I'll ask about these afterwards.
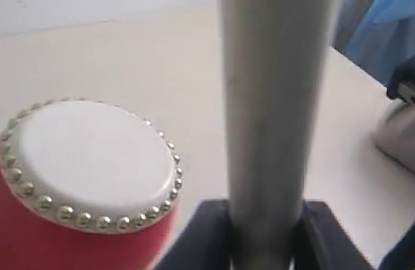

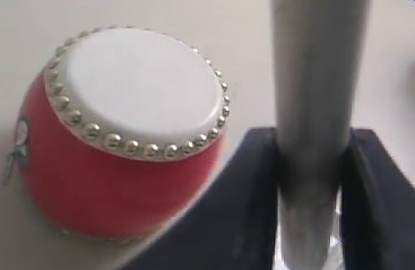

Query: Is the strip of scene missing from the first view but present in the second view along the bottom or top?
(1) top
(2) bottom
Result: (2) bottom
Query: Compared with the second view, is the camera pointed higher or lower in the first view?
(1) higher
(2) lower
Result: (1) higher
